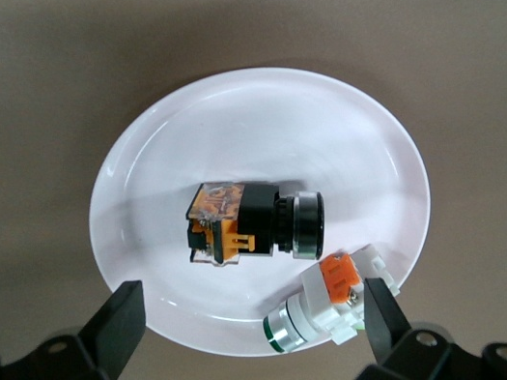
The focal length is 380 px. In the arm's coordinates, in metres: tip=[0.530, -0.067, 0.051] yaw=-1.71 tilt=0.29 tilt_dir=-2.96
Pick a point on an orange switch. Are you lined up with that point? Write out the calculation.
Orange switch: at (256, 223)
Spot straight below the gripper: (251, 252)
Offset right in the image ≈ 0.003 m
Offset up in the image ≈ 0.016 m
Image right, in the arm's axes = (cos(yaw), sin(yaw)) = (cos(-1.71), sin(-1.71)) = (-0.139, -0.990)
Image up, in the arm's axes = (-sin(yaw), cos(yaw)) = (0.990, -0.139)
Move = offset right × image right + offset up × image up = 0.003 × (-0.139, -0.990) + 0.016 × (0.990, -0.139) = (0.015, -0.005) m
Goal = tip + move = (0.530, -0.067) + (0.015, -0.005) = (0.545, -0.072) m
Length of the move = √(0.015² + (-0.005)²) = 0.016 m
Lined up (within 0.02 m)? 0.016 < 0.02, so yes
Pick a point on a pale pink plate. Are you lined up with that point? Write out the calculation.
Pale pink plate: at (257, 119)
Spot straight below the gripper: (251, 252)
Offset right in the image ≈ 0.006 m
Offset up in the image ≈ 0.057 m
Image right, in the arm's axes = (cos(yaw), sin(yaw)) = (cos(-1.71), sin(-1.71)) = (-0.139, -0.990)
Image up, in the arm's axes = (-sin(yaw), cos(yaw)) = (0.990, -0.139)
Move = offset right × image right + offset up × image up = 0.006 × (-0.139, -0.990) + 0.057 × (0.990, -0.139) = (0.056, -0.014) m
Goal = tip + move = (0.530, -0.067) + (0.056, -0.014) = (0.586, -0.081) m
Length of the move = √(0.056² + (-0.014)²) = 0.058 m
Lined up (within 0.02 m)? 0.058 ≥ 0.02, so no
